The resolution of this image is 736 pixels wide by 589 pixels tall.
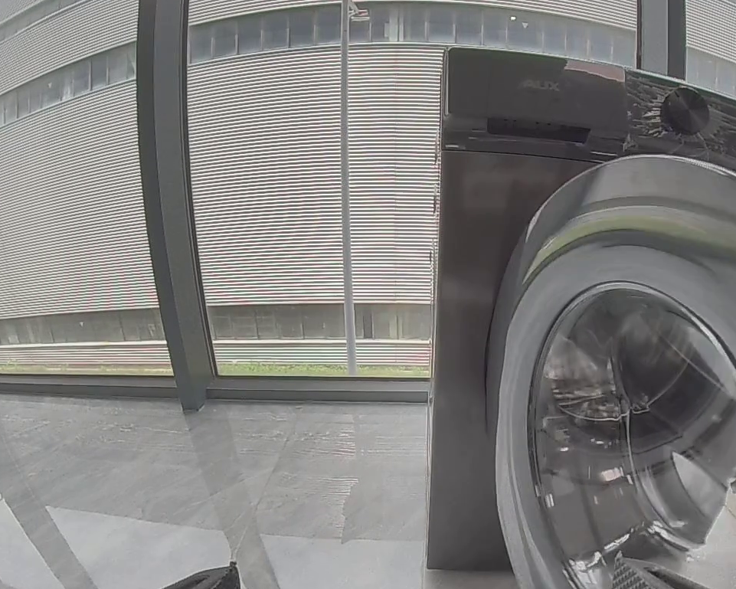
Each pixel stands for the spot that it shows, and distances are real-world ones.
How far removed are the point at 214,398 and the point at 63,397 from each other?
724mm

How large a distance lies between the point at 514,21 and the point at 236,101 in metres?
0.856

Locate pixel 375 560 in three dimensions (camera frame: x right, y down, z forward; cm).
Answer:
(0.4, 51.9, 67.5)

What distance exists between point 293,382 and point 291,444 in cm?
31.1

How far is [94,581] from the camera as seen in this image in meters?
0.604

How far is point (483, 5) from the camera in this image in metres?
1.036

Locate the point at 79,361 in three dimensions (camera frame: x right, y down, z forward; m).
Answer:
(-1.217, 0.230, 1.480)

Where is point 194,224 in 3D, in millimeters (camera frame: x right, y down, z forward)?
(-578, -245, 1307)

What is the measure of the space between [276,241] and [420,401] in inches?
27.94

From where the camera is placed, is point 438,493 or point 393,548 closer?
point 438,493

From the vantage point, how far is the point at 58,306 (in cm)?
142.1

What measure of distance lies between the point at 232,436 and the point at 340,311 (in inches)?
20.72

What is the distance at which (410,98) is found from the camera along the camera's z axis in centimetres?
114.0

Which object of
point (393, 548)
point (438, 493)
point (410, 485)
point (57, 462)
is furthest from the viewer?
point (57, 462)

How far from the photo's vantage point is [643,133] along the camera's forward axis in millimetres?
398

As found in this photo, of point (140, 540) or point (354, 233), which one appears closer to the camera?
point (140, 540)

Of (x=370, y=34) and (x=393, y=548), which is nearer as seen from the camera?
(x=393, y=548)

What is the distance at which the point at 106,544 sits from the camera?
705 mm

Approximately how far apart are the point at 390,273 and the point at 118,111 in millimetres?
1065

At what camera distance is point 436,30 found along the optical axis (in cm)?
107.4

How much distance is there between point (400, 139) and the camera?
1175 mm

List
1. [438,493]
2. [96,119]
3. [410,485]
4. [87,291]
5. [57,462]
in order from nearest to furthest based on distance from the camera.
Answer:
[438,493] < [410,485] < [57,462] < [96,119] < [87,291]

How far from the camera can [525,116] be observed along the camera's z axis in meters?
0.418
